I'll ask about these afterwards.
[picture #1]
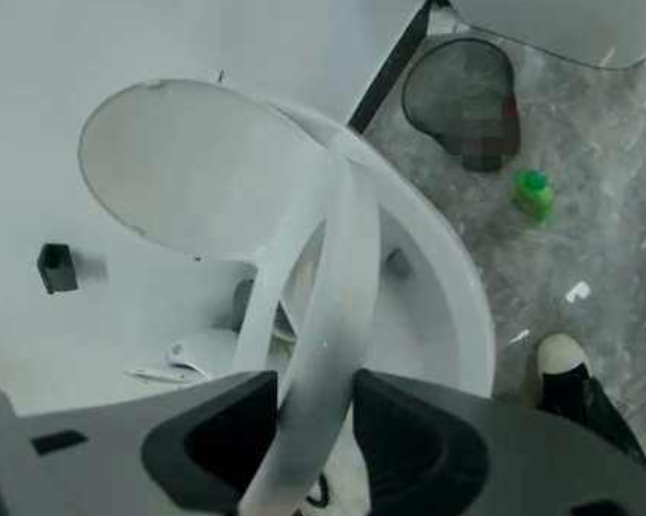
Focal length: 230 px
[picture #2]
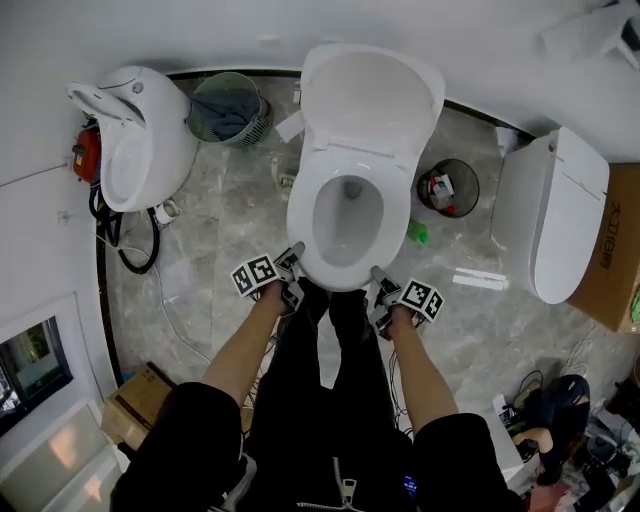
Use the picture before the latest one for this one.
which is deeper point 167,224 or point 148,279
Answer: point 148,279
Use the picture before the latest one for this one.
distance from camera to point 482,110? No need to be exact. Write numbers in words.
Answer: eighteen inches
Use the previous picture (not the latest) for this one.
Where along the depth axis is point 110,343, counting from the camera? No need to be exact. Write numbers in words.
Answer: forty inches
